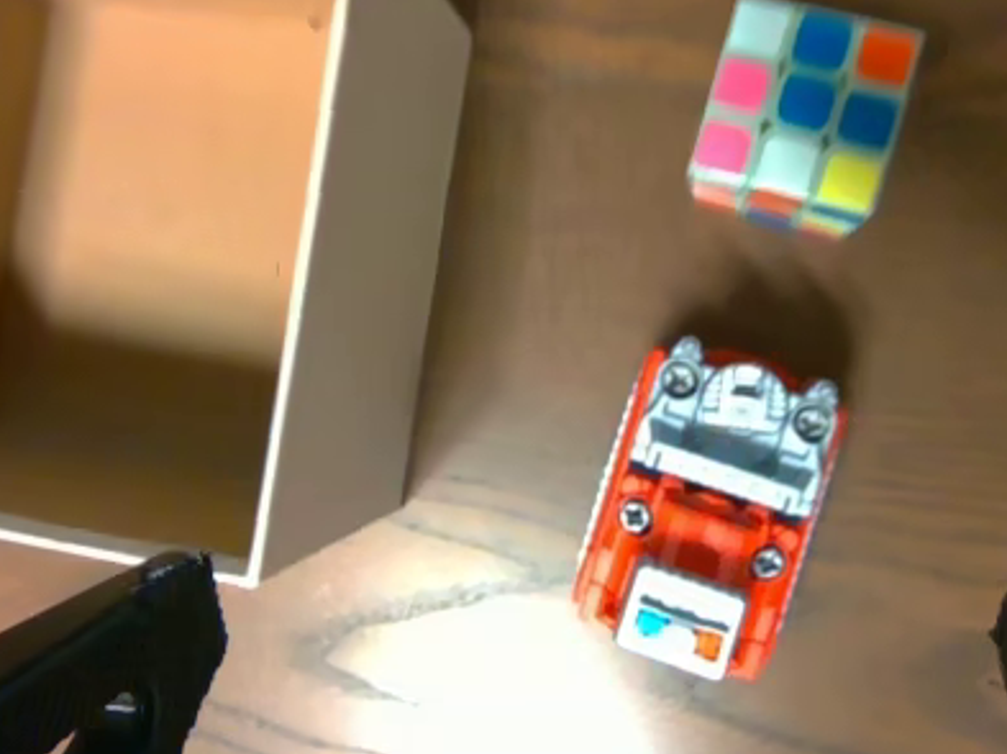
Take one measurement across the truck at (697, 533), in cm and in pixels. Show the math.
Real span ≈ 8.6 cm
Edge pixels: (657, 660), (753, 362)
Span in pixels = √((753 − 657)² + (660 − 362)²) = 313 px
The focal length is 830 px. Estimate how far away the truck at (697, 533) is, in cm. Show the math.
Distance from the camera = focal length × real span ÷ span in pixels = 830 × 8.6 ÷ 313 = 22.8 cm
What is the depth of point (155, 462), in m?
0.321
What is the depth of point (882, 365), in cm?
29.1
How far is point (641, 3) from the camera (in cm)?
30.7
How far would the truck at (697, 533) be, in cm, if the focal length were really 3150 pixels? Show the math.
Distance from the camera = focal length × real span ÷ span in pixels = 3150 × 8.6 ÷ 313 = 86.5 cm
